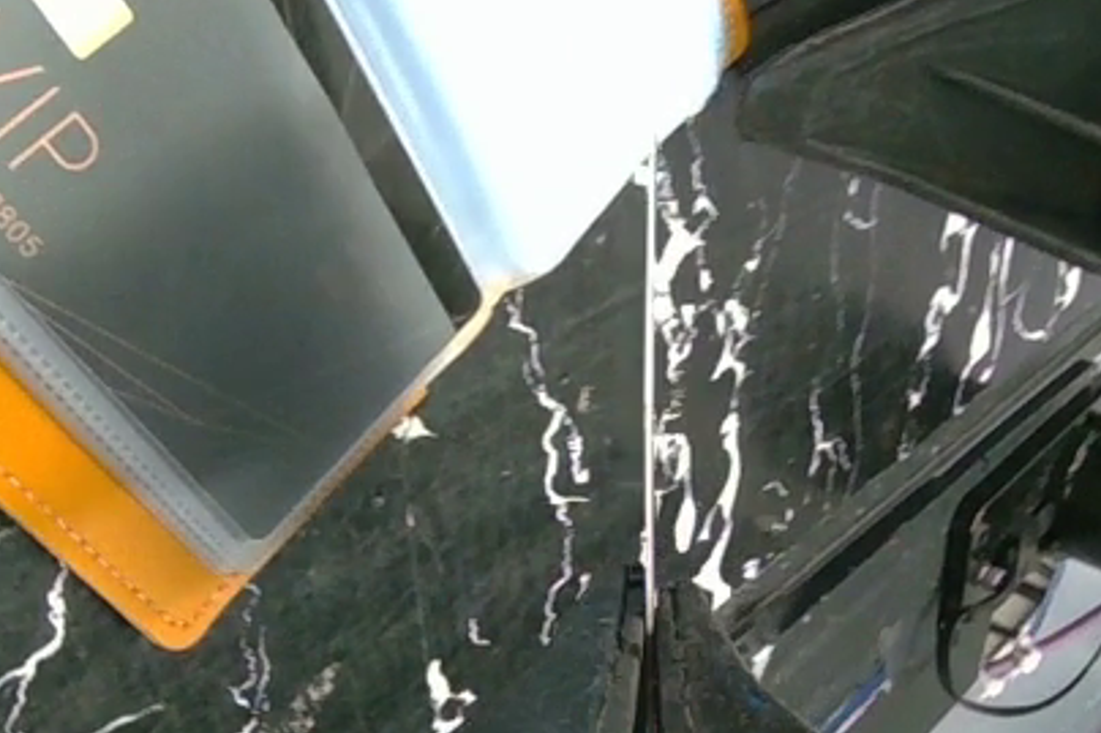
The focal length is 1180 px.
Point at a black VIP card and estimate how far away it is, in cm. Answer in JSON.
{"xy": [104, 83], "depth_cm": 13.4}
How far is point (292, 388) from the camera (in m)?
0.170
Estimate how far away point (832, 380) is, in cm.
33.0
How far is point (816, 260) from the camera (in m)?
0.300
